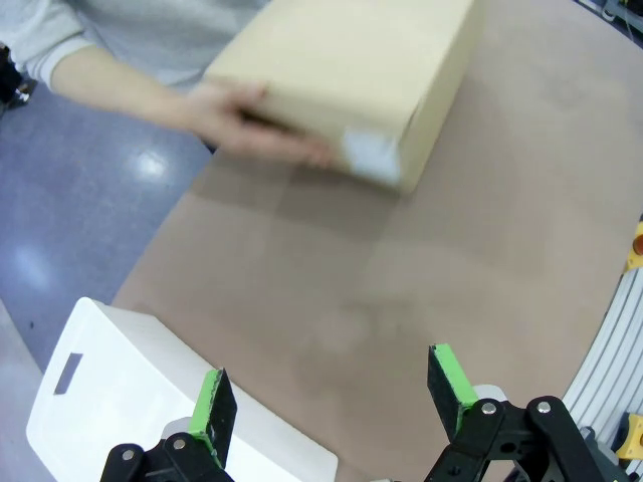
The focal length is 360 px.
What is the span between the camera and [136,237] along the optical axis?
1.638 m

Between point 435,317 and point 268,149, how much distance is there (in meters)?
0.276

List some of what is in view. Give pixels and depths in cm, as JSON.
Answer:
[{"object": "box", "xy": [347, 75], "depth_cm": 28.2}]

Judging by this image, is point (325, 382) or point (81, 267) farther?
point (81, 267)

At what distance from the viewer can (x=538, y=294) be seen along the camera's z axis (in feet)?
1.348

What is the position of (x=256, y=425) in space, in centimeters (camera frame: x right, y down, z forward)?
(-7.1, 19.5, 36.1)

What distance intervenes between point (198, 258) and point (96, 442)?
32.3cm

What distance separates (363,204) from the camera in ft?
1.540

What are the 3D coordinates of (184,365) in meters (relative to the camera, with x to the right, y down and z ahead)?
(-0.159, 0.137, 0.387)

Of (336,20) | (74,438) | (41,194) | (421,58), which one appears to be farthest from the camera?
(41,194)

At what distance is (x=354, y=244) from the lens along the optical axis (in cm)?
46.1

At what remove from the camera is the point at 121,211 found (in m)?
1.684

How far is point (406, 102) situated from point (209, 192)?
13.28 inches

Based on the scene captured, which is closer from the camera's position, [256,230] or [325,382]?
[325,382]

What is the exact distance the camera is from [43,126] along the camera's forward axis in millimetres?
1978

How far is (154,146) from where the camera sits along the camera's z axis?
1.726m

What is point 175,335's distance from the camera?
0.469 m

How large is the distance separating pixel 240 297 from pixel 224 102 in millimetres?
253
